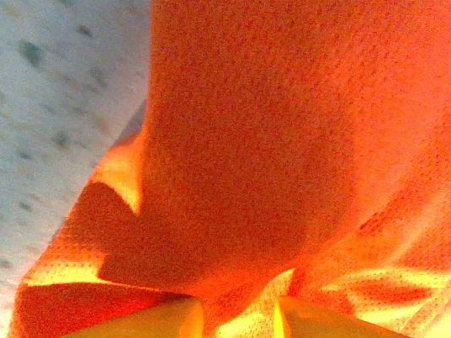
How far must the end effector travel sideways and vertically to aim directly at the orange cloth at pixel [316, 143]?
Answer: 19 millimeters right; 49 millimeters up.
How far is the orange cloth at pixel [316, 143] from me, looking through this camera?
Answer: Around 75 millimeters.
